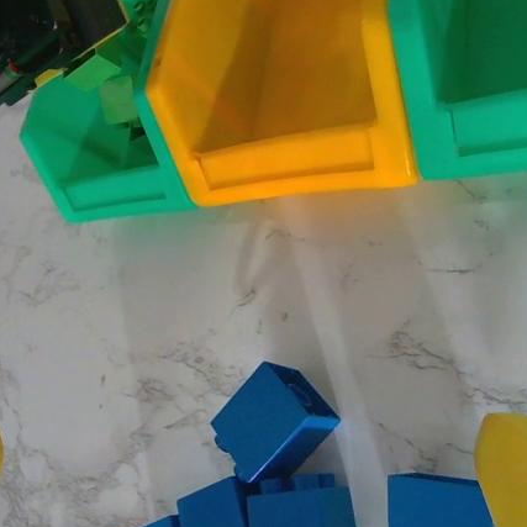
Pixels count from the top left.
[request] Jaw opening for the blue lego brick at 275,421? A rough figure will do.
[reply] The blue lego brick at 275,421 has a width of 47 mm.
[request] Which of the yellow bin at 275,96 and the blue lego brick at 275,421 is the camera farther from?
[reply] Between the blue lego brick at 275,421 and the yellow bin at 275,96, the one that lies farther from the camera is the yellow bin.
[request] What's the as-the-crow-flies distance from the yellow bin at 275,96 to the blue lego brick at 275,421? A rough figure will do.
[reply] The actual distance between the yellow bin at 275,96 and the blue lego brick at 275,421 is close to 191 mm.
